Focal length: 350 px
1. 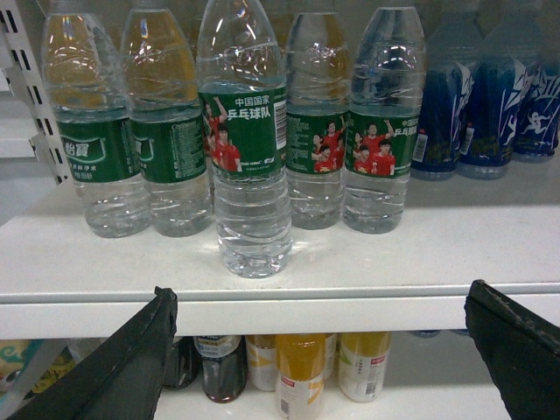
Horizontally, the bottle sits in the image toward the left.
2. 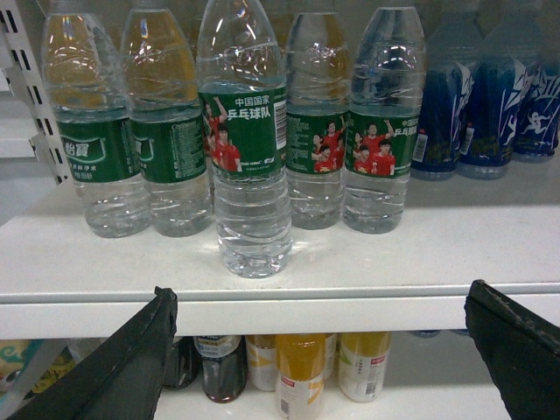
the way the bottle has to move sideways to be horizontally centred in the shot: right.
